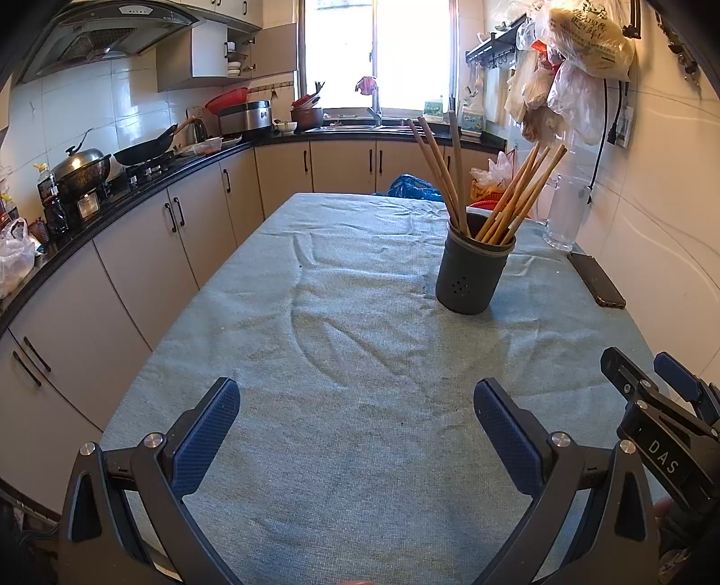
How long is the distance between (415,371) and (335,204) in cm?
44.8

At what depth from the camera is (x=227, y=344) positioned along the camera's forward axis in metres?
0.276

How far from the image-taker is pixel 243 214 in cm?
142.7

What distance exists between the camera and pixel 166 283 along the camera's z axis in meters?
0.905

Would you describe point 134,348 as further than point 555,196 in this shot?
Yes

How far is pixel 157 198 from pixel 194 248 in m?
0.319

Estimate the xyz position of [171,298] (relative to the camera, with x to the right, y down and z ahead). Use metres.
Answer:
(-0.758, -0.007, 0.941)

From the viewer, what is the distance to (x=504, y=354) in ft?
0.889

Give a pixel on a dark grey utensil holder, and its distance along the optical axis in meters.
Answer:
(473, 276), 0.284 meters

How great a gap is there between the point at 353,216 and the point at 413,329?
12.23 inches

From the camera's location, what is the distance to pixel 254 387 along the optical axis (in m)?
0.238

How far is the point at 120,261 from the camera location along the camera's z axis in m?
0.656

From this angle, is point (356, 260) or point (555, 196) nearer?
point (356, 260)

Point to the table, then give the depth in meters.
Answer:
(351, 360), 0.269 meters

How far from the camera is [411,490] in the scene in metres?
0.168

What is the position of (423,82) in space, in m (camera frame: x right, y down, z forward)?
(0.469, -1.557, 1.484)

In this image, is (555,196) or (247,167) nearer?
(555,196)

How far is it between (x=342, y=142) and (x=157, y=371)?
144.3cm

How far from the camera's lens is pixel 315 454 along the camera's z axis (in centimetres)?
19.2
